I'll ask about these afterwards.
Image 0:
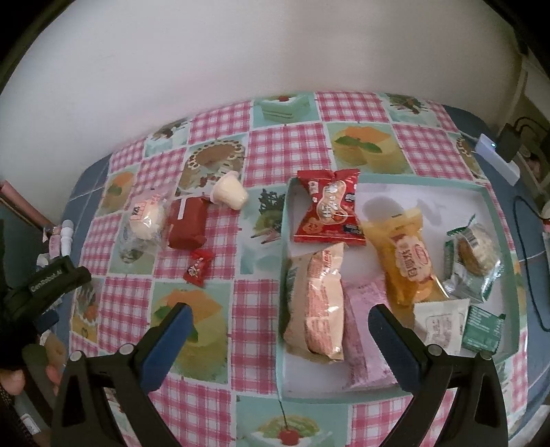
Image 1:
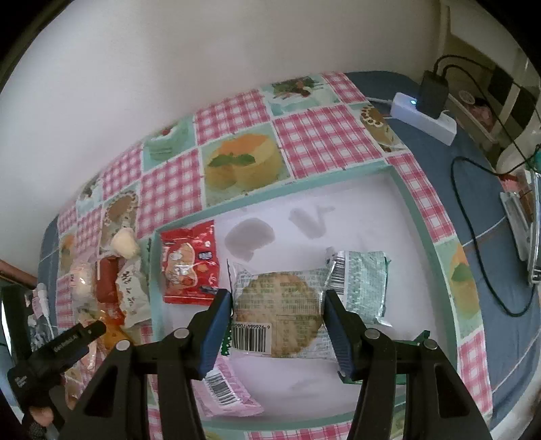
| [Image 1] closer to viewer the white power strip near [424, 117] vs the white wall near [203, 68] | white power strip |
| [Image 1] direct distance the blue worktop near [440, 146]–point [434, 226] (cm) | 15 |
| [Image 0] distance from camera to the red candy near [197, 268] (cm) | 23 |
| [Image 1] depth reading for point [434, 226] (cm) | 19 |
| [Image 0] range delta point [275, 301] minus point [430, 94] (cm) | -8 |
